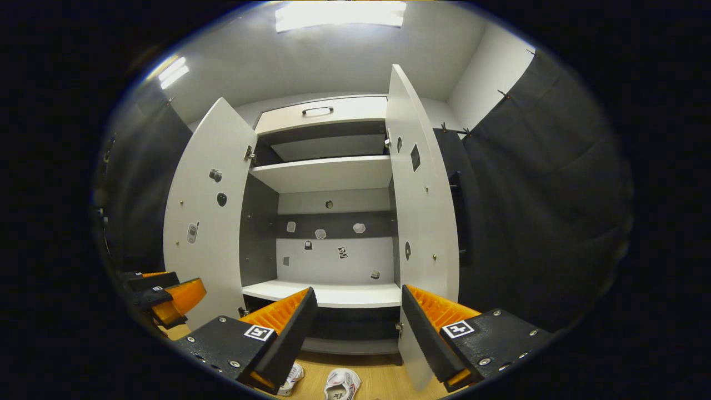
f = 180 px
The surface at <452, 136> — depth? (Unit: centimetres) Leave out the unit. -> 103.6
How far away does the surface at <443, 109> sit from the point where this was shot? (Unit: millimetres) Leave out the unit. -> 1814
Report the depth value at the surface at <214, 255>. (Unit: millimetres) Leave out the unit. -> 336
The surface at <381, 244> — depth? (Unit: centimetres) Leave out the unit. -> 70.3
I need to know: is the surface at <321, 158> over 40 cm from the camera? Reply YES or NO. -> YES
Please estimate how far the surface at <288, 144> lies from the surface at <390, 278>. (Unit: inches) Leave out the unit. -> 29.7
